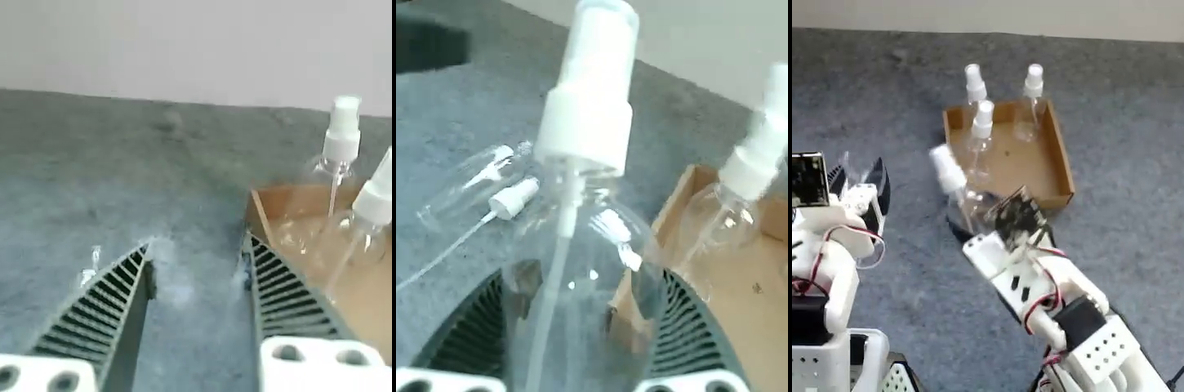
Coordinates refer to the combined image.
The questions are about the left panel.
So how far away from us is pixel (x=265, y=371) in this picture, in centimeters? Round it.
The camera is 7 cm from pixel (x=265, y=371).
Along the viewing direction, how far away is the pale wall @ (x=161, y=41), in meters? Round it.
Somewhere near 0.43 m.
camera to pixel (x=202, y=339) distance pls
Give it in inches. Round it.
11 in or so.
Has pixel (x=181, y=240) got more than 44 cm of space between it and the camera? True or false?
False
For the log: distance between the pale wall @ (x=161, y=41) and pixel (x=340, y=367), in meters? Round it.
~0.42 m
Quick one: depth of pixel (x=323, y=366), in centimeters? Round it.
Close to 7 cm.
